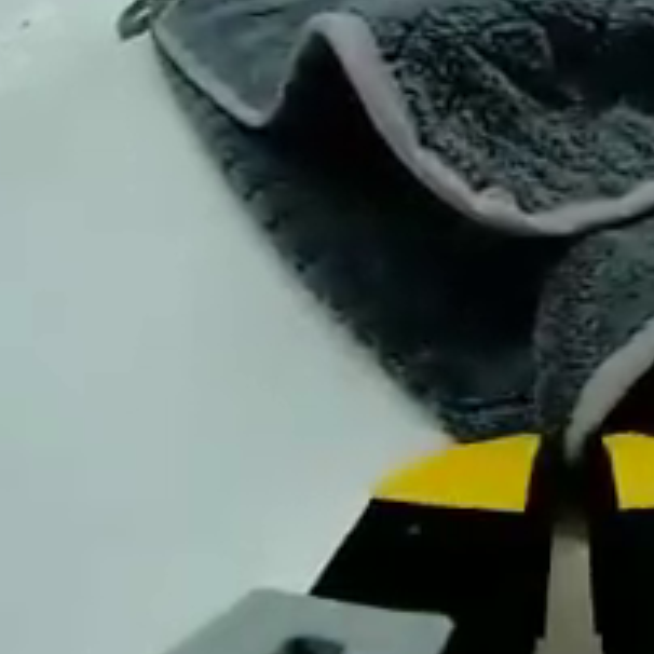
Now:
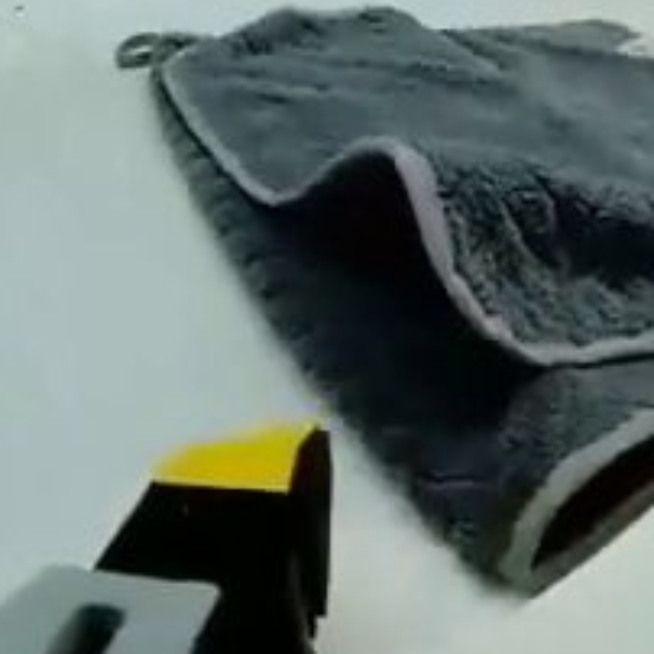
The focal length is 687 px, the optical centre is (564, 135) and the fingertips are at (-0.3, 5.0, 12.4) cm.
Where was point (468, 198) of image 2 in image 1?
[421, 53]
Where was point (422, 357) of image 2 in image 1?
[431, 260]
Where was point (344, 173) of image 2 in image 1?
[303, 66]
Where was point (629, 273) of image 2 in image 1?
out of view
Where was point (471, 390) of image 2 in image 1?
[497, 291]
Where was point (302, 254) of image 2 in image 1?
[302, 173]
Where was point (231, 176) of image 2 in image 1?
[225, 108]
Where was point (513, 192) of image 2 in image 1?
[483, 30]
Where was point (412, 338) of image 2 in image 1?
[414, 238]
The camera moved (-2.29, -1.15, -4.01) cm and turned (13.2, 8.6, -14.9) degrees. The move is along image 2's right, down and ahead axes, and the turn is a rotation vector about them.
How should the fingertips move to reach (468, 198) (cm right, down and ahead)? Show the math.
Same point in image 1: (421, 53)
Lens distortion: small
Corrected for the turn = (421, 53) rotated by (-13.2, -8.6, 14.9) degrees = (318, 161)
Shift in x = 318 - 468 = -150 px
Pixels from centre = 318 - 564 = -246 px
Depth = (focal length * move right - pixels from centre * move ahead) / shift = (687 * (-2.29) - (-246) * (-4.01)) / (-150) = (-1573.23 - 986.46) / (-150) = -2559.69 / (-150) = 17.1 cm
Right of the camera = (x - centre x) * depth / focal length = (468 - 564) * 17.1 / 687 = -2.4 cm
Down from the camera = (y - centre y) * depth / focal length = (198 - 135) * 17.1 / 687 = 1.6 cm
From the fingertips = (right, down, depth) - fingertips = (-2.4, 1.6, 17.1) - (-0.3, 5.0, 12.4) = (-2.1, -3.4, 4.7) cm
Between the fingers? no
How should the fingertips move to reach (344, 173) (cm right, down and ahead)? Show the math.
Same point in image 1: (303, 66)
Lens distortion: significant, but it mostly cancels in the depth
Corrected for the turn = (303, 66) rotated by (-13.2, -8.6, 14.9) degrees = (188, 141)
Shift in x = 188 - 344 = -156 px
Pixels from centre = 188 - 564 = -376 px
Depth = (focal length * move right - pixels from centre * move ahead) / shift = (687 * (-2.29) - (-376) * (-4.01)) / (-156) = (-1573.23 - 1507.76) / (-156) = -3080.99 / (-156) = 19.7 cm
Right of the camera: about -6.5 cm
Down from the camera: about 1.1 cm
From the fingertips = (right, down, depth) - fingertips = (-6.5, 1.1, 19.7) - (-0.3, 5.0, 12.4) = (-6.2, -3.9, 7.3) cm
Between the fingers? no
